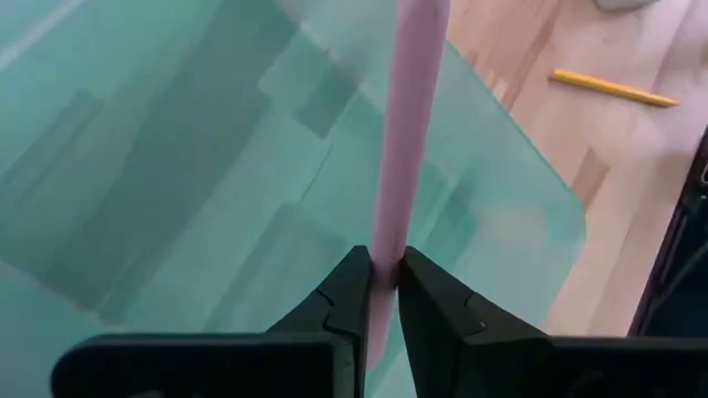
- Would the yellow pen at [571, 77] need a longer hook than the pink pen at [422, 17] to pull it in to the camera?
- Yes
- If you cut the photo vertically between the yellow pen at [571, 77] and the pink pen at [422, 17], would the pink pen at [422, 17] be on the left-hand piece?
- Yes
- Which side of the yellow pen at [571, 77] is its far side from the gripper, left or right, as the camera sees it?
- Right
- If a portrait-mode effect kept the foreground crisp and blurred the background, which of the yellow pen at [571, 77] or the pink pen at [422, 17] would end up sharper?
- The pink pen
